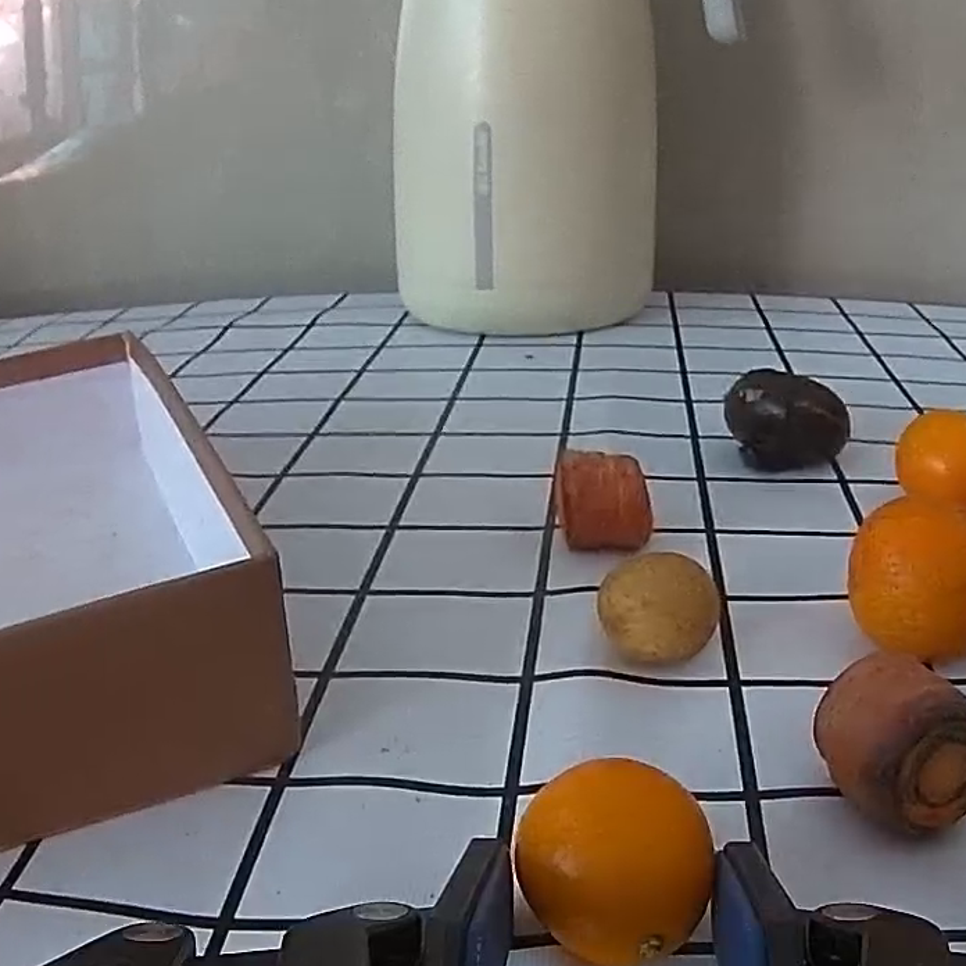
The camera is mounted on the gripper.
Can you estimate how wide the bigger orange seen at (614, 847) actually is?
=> about 2.8 cm
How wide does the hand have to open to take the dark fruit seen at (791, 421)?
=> about 4.2 cm
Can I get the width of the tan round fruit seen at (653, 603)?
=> about 2.8 cm
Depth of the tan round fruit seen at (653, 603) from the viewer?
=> about 22.8 cm
